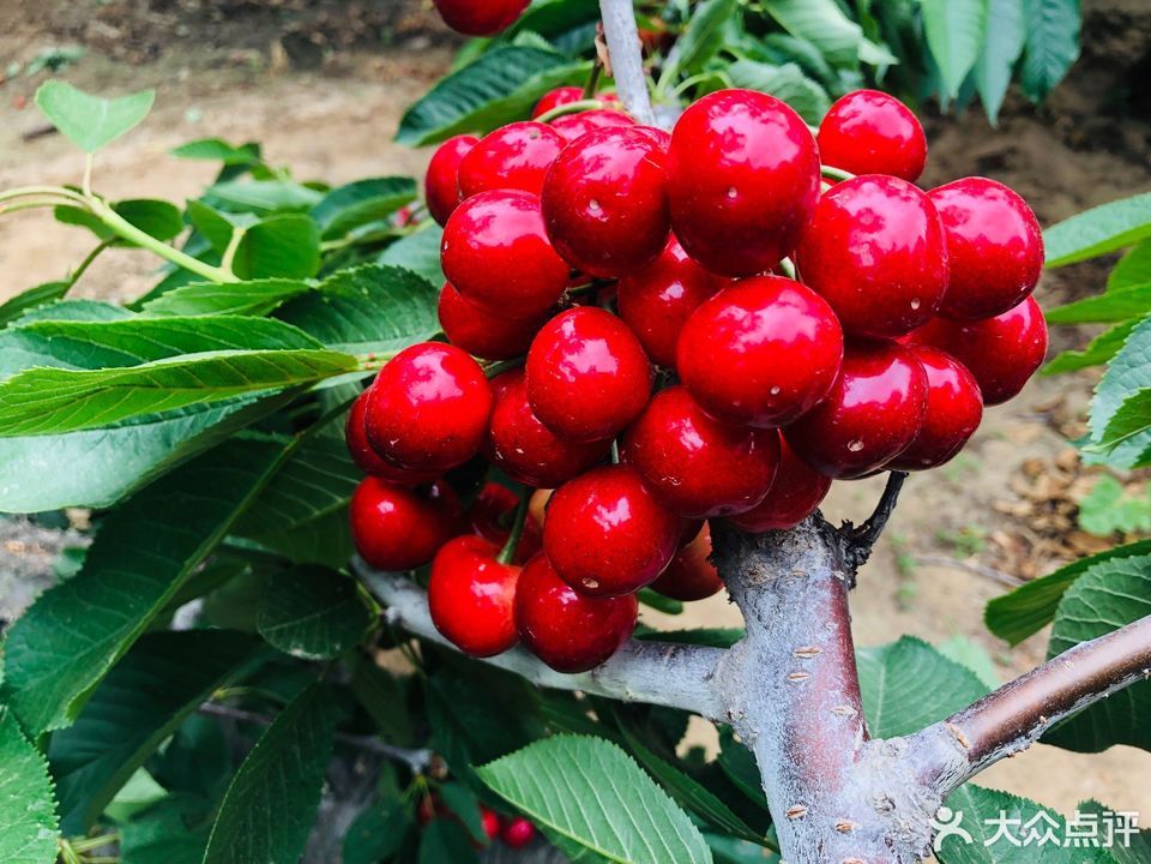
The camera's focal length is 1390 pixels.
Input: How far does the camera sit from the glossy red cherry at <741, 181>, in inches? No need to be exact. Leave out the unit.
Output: 7
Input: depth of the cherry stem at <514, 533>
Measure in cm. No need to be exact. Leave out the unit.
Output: 22
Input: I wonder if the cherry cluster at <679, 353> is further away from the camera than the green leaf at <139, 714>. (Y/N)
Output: N
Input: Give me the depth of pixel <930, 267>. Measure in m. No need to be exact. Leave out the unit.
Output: 0.18
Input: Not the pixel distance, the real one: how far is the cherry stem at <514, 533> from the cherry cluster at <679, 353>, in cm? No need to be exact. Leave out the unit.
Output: 5
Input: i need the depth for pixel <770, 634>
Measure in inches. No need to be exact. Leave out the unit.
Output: 8
